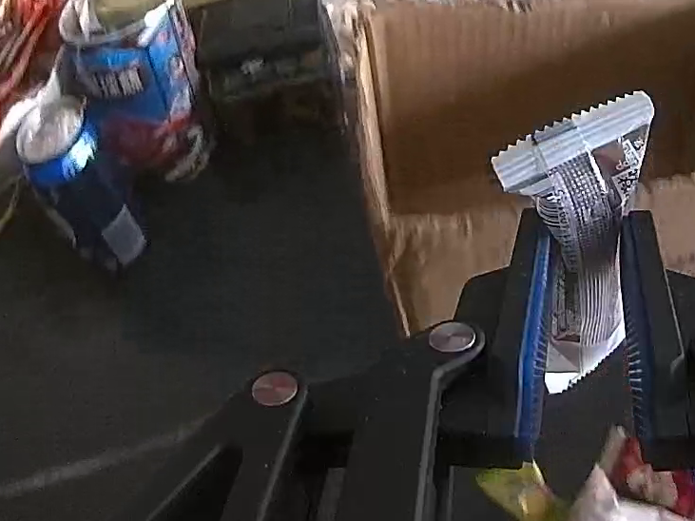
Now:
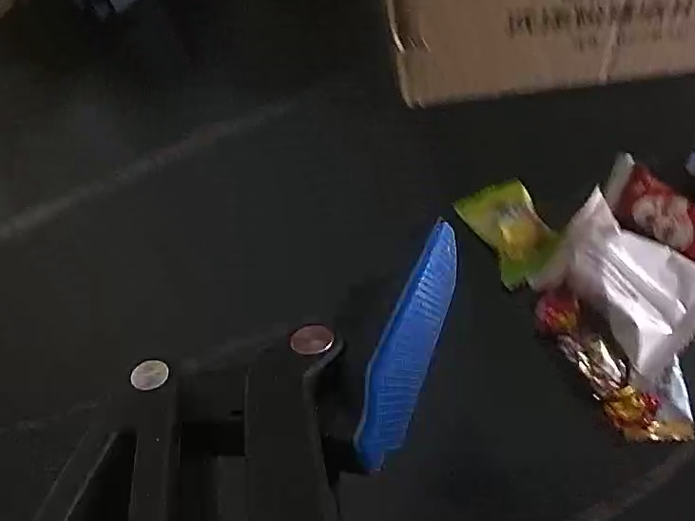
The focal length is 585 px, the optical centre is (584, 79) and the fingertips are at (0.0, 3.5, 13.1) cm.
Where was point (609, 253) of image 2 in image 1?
out of view
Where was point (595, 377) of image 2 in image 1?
out of view
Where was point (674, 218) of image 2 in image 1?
[662, 484]
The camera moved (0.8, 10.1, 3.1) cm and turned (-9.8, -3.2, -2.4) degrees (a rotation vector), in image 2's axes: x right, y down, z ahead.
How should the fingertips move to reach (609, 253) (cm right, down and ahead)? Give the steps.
In image 1: out of view, so can't triangulate
Depth ~ 21.6 cm
Right of the camera ~ 0.9 cm
Down from the camera ~ 6.6 cm
Offset = (right, down, depth) - fingertips = (0.9, 6.6, 21.6) - (0.0, 3.5, 13.1) = (0.9, 3.1, 8.5) cm
Between the fingers? no
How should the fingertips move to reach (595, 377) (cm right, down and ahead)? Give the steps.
In image 1: out of view, so can't triangulate
Depth ~ 19.5 cm
Right of the camera ~ 0.4 cm
Down from the camera ~ 10.9 cm
Offset = (right, down, depth) - fingertips = (0.4, 10.9, 19.5) - (0.0, 3.5, 13.1) = (0.4, 7.4, 6.4) cm
Between the fingers? no
